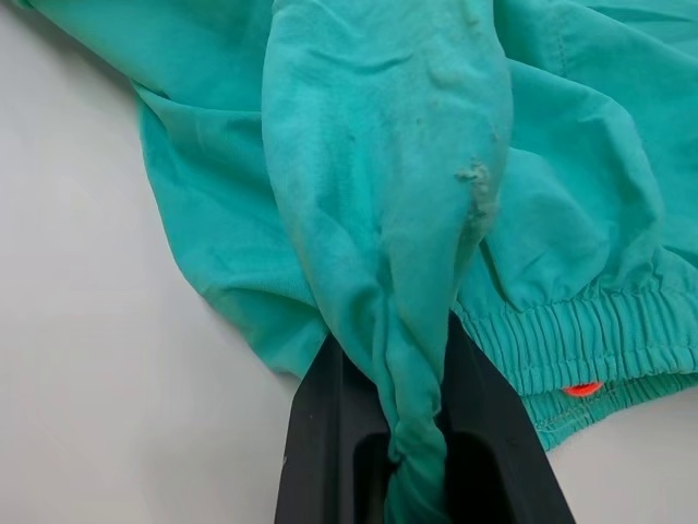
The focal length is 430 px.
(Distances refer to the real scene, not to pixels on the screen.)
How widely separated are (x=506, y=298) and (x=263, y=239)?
6.1 cm

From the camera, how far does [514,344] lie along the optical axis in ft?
0.327

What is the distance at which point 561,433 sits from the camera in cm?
10.2

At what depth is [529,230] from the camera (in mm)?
104

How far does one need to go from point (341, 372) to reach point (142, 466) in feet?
0.293

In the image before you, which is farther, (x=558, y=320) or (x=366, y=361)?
(x=558, y=320)

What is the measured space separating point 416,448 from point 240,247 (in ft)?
0.222

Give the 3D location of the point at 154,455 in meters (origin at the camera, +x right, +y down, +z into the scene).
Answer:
(-0.054, 0.054, 0.120)

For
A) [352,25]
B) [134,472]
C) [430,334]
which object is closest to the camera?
[430,334]

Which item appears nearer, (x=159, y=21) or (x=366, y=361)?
(x=366, y=361)

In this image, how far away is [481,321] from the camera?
0.334 ft

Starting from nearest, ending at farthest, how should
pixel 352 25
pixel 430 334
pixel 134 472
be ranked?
pixel 430 334, pixel 352 25, pixel 134 472

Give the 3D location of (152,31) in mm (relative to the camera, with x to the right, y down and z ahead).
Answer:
(-56, -68, 124)

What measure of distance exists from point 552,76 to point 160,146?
0.112 m

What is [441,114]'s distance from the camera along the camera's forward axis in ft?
0.220

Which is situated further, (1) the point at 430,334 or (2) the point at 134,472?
(2) the point at 134,472

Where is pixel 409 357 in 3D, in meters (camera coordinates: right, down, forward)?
(0.009, 0.013, 0.060)

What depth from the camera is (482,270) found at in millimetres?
104

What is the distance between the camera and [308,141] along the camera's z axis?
0.077 meters

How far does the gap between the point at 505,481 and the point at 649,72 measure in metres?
0.134

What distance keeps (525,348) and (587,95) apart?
73 millimetres

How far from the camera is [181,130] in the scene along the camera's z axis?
0.386 ft

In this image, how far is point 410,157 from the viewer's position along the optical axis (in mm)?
67
